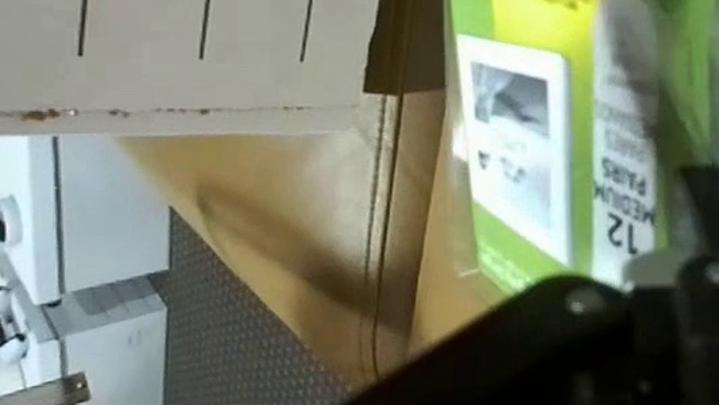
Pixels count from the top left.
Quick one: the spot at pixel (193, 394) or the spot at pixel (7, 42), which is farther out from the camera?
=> The spot at pixel (193, 394)
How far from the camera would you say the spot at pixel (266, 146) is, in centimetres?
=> 55.1 cm
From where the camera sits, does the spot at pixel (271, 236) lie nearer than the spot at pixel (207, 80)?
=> No
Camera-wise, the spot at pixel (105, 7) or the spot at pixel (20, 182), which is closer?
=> The spot at pixel (105, 7)
